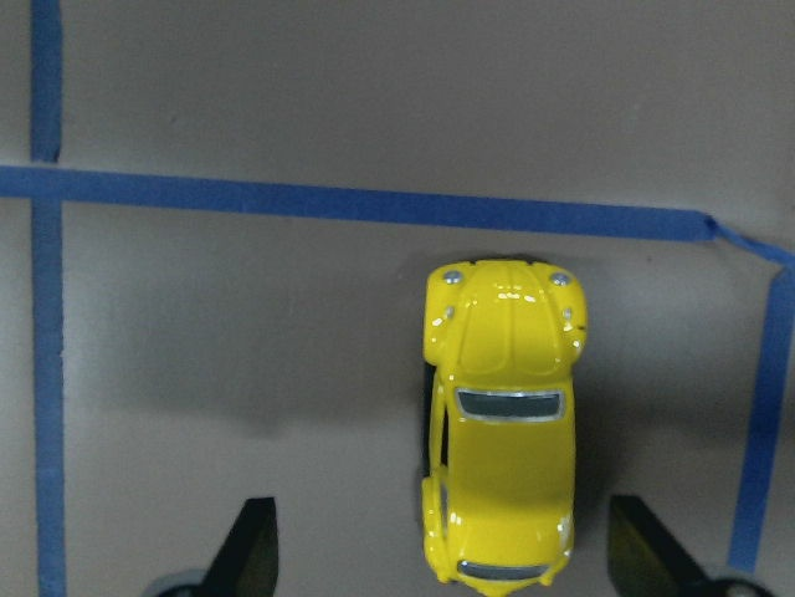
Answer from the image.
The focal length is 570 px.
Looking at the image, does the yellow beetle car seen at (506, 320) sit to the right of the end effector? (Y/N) Y
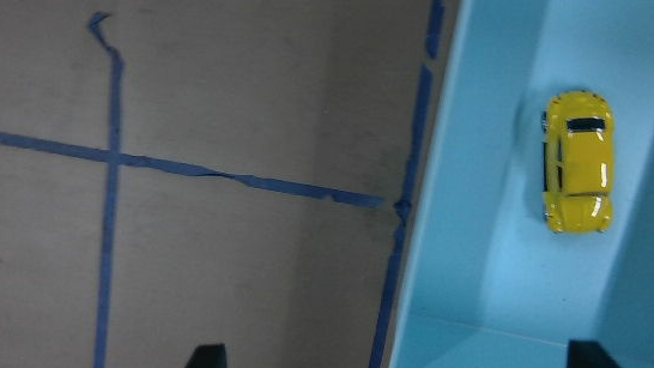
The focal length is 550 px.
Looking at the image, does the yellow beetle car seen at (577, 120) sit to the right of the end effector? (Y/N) Y
